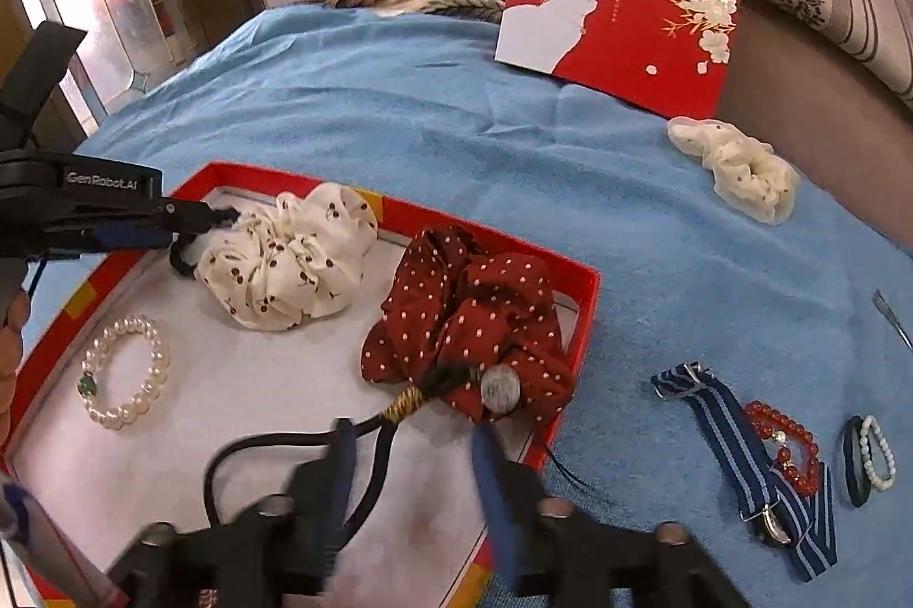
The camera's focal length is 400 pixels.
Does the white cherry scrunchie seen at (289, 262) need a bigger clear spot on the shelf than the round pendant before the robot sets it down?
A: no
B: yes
B
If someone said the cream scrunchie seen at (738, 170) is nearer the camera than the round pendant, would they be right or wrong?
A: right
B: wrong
B
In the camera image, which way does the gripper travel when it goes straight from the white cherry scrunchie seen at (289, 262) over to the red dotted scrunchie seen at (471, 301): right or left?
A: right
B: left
A
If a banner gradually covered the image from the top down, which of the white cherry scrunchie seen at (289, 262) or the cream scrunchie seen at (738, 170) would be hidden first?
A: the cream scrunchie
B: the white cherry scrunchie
A
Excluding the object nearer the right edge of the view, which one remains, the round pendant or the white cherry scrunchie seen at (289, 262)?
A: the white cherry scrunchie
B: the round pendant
A
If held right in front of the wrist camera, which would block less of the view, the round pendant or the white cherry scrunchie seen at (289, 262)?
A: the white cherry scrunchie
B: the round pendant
B
